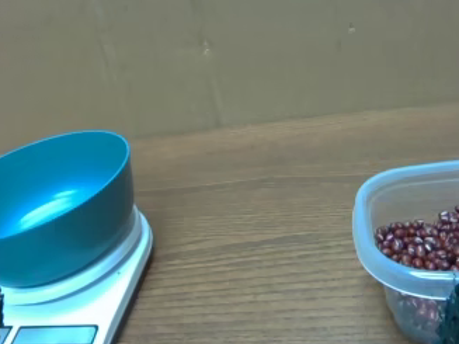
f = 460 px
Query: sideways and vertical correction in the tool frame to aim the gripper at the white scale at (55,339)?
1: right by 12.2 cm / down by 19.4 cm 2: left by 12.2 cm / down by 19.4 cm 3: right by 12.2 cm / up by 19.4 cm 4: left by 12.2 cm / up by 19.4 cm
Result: 2
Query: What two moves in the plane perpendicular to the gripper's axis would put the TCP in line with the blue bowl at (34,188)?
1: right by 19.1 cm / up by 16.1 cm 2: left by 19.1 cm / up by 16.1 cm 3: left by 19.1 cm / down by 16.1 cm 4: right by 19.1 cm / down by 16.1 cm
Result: 3
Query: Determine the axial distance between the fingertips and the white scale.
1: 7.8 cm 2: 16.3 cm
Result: 2
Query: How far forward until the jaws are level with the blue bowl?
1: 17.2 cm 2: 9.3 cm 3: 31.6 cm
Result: 3
